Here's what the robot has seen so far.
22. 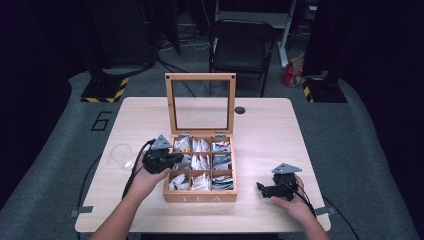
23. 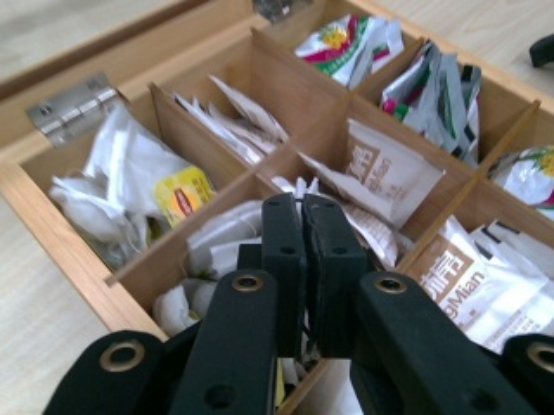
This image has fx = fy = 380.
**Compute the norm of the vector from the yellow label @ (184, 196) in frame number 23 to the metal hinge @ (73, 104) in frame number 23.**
6.7 centimeters

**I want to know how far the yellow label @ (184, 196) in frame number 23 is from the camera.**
16.5 centimeters

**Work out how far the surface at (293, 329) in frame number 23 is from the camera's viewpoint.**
8.3 centimeters

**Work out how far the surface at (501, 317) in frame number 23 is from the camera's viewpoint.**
15.8 centimeters

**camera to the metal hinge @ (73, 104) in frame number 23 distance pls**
16.8 centimeters

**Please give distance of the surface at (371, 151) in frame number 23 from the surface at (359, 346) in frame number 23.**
12.3 centimeters

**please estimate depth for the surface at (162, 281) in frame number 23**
14.6 centimeters

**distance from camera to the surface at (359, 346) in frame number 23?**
7.8 centimeters

